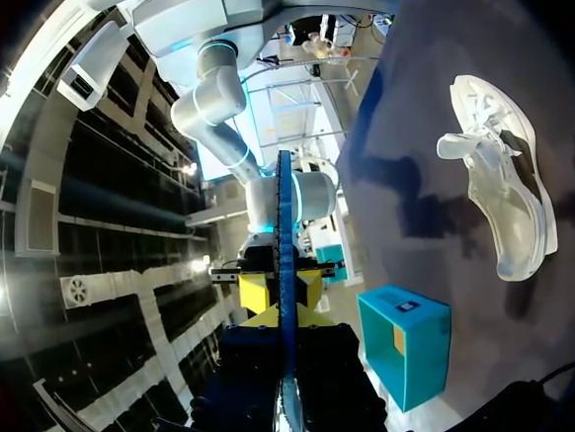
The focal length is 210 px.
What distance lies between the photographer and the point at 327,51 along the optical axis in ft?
5.876

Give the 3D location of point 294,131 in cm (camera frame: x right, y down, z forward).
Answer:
(14.2, -164.9, 387.2)

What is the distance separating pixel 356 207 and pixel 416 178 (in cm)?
50.8

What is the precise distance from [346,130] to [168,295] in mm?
5181

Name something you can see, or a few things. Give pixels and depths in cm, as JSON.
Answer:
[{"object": "insole", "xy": [287, 229], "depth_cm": 9.7}]

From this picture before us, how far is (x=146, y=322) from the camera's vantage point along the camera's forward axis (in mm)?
3378

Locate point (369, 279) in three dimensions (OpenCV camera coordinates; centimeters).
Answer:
(39.3, 30.2, 92.1)

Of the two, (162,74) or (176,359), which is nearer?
(162,74)

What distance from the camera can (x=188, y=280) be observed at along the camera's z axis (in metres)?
5.261

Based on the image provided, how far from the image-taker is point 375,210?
0.726m

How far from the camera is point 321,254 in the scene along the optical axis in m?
1.664

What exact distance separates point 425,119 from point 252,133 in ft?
6.106

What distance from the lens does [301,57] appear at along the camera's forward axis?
235.9 centimetres

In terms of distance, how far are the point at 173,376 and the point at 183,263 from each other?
3.161m

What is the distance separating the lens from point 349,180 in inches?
37.55

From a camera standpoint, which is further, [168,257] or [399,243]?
[168,257]

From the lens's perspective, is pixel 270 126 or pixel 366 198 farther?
pixel 270 126

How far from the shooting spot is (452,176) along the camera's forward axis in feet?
1.008
